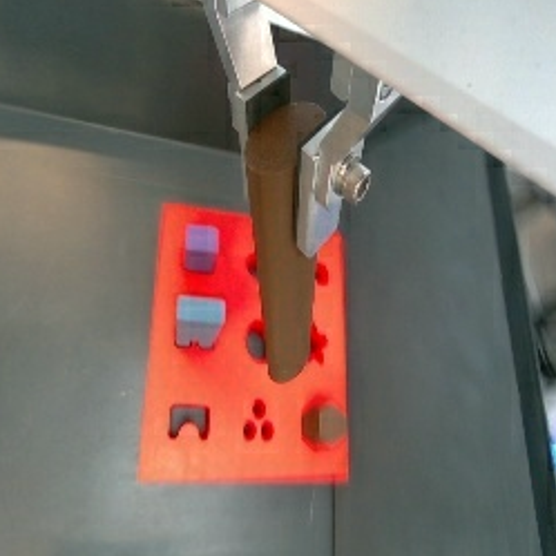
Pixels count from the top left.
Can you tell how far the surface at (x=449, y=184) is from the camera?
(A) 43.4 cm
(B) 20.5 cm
A
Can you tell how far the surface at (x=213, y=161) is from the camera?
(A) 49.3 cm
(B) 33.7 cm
A
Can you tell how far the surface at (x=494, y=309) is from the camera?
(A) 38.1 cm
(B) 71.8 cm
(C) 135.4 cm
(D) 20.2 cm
A
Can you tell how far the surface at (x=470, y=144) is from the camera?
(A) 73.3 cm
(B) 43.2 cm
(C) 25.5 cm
B
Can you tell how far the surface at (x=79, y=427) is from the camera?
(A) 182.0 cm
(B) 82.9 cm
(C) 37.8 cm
C
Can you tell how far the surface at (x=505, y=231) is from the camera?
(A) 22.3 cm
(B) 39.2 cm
B
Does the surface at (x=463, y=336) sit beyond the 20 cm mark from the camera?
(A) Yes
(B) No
A
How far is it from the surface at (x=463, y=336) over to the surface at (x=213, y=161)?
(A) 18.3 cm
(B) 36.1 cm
B
